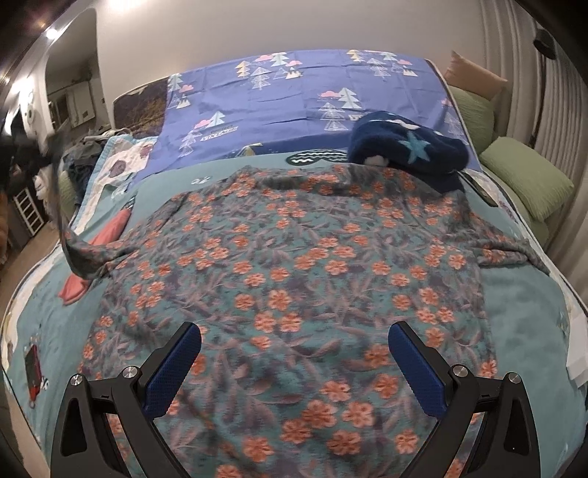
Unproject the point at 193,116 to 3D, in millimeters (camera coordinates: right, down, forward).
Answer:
(-506, -705, 879)

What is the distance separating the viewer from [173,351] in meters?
0.079

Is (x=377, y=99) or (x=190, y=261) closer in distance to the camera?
(x=190, y=261)

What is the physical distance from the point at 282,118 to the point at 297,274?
2.464 feet

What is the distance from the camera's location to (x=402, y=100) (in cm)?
74.6

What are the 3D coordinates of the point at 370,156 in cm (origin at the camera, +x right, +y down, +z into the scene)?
(10.8, -14.9, 29.2)

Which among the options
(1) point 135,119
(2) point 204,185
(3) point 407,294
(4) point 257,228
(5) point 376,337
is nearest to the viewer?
(5) point 376,337

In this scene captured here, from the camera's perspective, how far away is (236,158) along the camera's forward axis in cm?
49.1

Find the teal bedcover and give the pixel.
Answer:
(522, 305)

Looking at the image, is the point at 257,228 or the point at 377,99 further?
the point at 377,99

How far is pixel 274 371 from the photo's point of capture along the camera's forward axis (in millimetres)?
134

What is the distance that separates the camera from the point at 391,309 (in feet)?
0.577

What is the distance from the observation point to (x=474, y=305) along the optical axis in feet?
0.532

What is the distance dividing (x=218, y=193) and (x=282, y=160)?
16.8 cm

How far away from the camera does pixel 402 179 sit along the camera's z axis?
0.946ft

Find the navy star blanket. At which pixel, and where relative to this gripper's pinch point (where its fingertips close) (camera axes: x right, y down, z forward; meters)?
(408, 147), offset (0.159, -0.195, 0.137)

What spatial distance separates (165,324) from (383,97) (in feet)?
3.566

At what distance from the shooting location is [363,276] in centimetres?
20.5

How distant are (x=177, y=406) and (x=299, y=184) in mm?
319
